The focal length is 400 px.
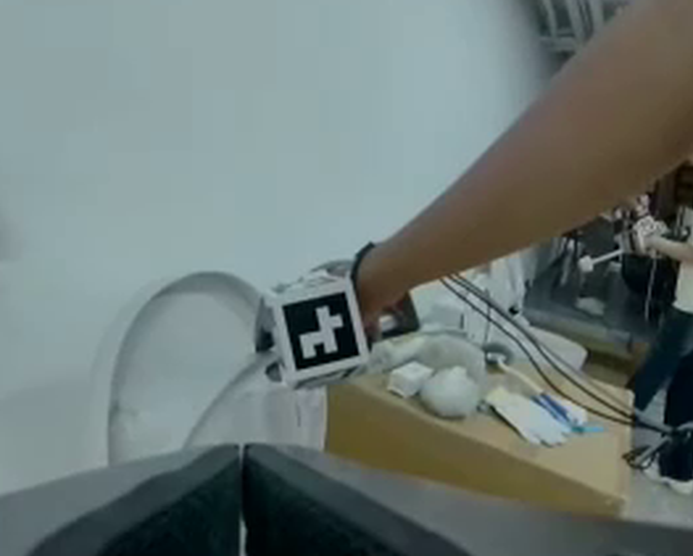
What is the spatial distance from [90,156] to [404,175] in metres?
1.00

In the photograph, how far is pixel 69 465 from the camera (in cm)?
56.1

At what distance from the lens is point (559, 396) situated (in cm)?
102.4

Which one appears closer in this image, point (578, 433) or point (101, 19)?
point (101, 19)

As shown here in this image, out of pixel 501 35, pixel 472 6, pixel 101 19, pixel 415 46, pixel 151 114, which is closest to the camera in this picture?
pixel 101 19

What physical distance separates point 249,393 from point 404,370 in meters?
0.45

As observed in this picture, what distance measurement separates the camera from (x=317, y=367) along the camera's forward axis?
0.29m

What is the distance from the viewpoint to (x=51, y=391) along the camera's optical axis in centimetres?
51.2

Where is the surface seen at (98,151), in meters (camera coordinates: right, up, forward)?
(-0.365, 0.194, 0.499)

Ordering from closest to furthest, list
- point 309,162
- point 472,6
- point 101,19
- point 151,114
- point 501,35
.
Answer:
1. point 101,19
2. point 151,114
3. point 309,162
4. point 472,6
5. point 501,35

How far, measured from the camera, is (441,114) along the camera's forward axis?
1.47 metres

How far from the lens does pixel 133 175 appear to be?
1.830 ft

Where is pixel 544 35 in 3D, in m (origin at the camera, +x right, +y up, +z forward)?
(1.708, 1.913, 2.940)

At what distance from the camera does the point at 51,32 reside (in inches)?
15.41

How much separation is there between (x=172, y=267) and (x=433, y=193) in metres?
1.11

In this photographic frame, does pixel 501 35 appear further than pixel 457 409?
Yes

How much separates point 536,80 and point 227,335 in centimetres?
318.8

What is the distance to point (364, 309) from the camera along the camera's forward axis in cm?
33.2

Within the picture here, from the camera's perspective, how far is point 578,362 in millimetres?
2004

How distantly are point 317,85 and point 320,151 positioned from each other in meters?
0.16

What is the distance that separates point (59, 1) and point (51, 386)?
602 millimetres

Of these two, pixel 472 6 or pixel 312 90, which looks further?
pixel 472 6

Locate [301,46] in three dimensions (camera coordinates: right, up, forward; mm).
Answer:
(-79, 517, 807)
